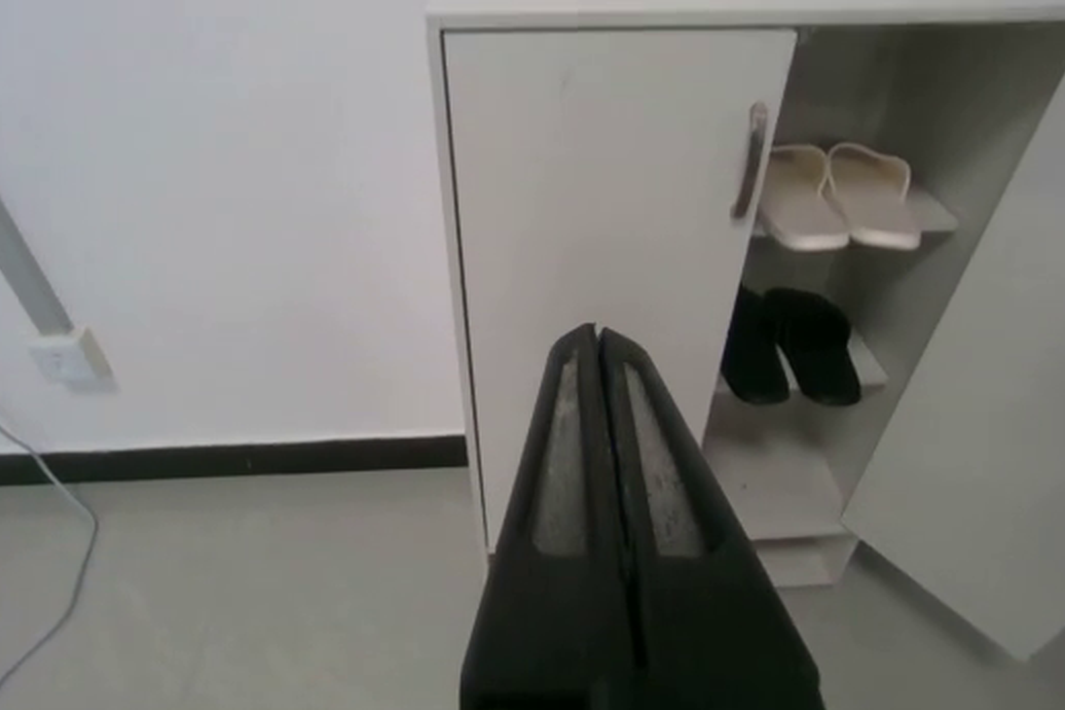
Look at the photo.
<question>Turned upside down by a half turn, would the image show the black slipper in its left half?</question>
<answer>yes</answer>
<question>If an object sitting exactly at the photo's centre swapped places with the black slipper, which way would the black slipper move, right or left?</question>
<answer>left</answer>
